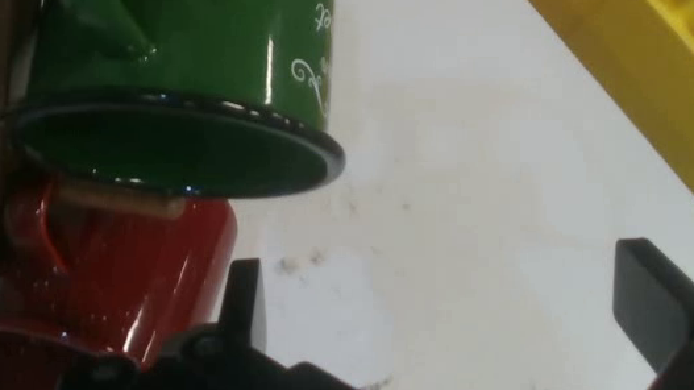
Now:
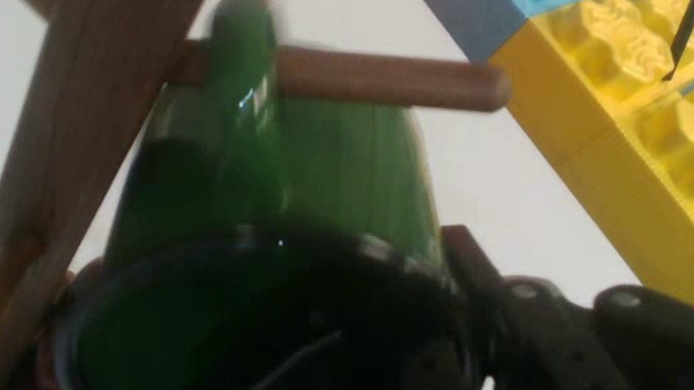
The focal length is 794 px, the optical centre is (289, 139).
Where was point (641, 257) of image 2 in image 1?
[661, 112]
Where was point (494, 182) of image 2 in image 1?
[488, 45]
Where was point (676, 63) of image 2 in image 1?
out of view
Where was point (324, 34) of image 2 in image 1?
out of view
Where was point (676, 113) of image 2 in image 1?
out of view
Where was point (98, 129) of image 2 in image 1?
out of view
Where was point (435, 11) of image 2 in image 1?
out of view
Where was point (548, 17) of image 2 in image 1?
out of view
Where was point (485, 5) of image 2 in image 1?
out of view
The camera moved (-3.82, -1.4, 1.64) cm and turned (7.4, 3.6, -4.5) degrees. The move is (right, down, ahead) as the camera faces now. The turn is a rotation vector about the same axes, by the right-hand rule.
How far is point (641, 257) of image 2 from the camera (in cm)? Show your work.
Same point in image 1: (661, 112)
Lens distortion: small
Corrected for the turn = (661, 112) rotated by (-7.4, -3.6, 4.5) degrees = (601, 241)
Parallax in x = 601 - 641 = -40 px
Pixels from centre = 601 - 289 = 312 px
Depth = (focal length · move right - pixels from centre · move ahead) / parallax = (794 · (-3.82) - 312 · 1.64) / (-40) = (-3033.08 - 511.68) / (-40) = -3544.76 / (-40) = 88.6 cm
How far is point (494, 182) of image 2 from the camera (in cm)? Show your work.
Same point in image 1: (488, 45)
Lens distortion: small
Corrected for the turn = (488, 45) rotated by (-7.4, -3.6, 4.5) degrees = (437, 162)
Parallax in x = 437 - 494 = -57 px
Pixels from centre = 437 - 289 = 148 px
Depth = (focal length · move right - pixels from centre · move ahead) / parallax = (794 · (-3.82) - 148 · 1.64) / (-57) = (-3033.08 - 242.72) / (-57) = -3275.8 / (-57) = 57.5 cm
